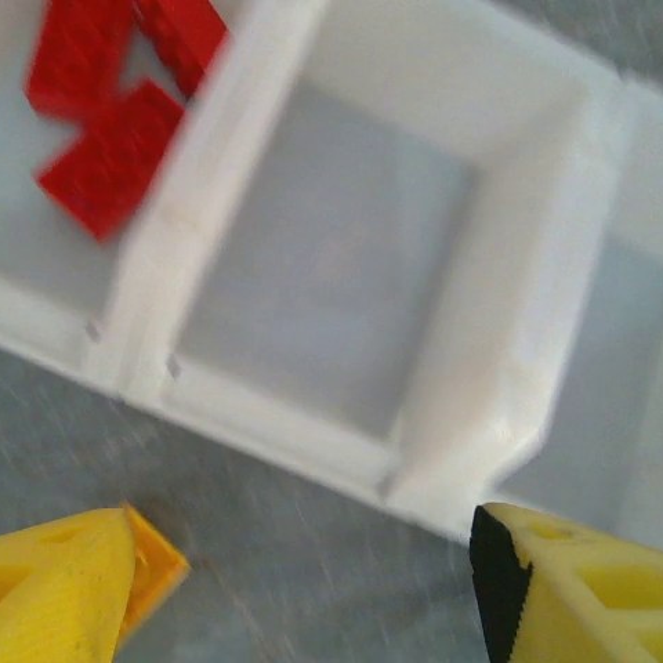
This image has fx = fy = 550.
If someone slid the orange lego at column 154, row 564 farther out on the gripper's same side, would it move left or right as seen by the camera?
=> Left
A crop window starts centred on the image; to bring it closer to the orange lego at column 154, row 564, should it slide right or left?
=> Left
